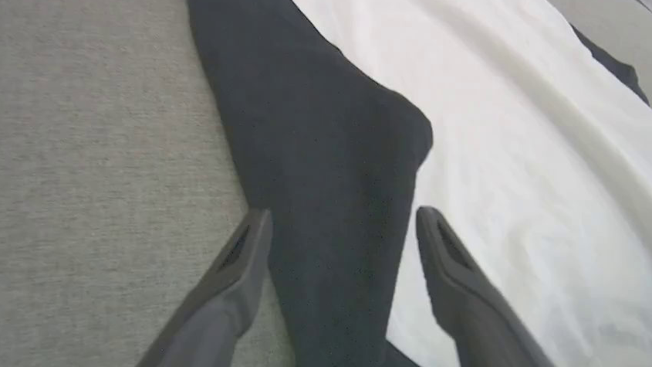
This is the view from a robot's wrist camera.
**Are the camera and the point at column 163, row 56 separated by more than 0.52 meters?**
no

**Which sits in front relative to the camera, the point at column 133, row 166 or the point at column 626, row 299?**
point at column 133, row 166

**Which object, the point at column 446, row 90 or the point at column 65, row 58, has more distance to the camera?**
point at column 446, row 90

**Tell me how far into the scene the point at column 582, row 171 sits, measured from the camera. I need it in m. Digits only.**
0.26

